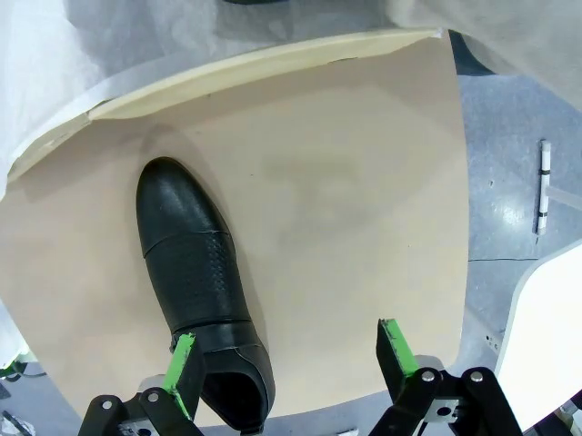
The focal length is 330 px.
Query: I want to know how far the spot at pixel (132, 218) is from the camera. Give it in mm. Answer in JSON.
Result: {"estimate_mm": 299}
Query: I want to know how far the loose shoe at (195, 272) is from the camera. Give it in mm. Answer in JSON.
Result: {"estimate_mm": 261}
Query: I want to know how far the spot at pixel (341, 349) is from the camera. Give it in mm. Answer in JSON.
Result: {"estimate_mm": 378}
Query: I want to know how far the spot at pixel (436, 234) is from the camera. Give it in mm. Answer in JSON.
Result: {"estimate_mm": 337}
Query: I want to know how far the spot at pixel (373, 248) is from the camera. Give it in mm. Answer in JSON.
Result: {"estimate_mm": 335}
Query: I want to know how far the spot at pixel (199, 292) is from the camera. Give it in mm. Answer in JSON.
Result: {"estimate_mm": 259}
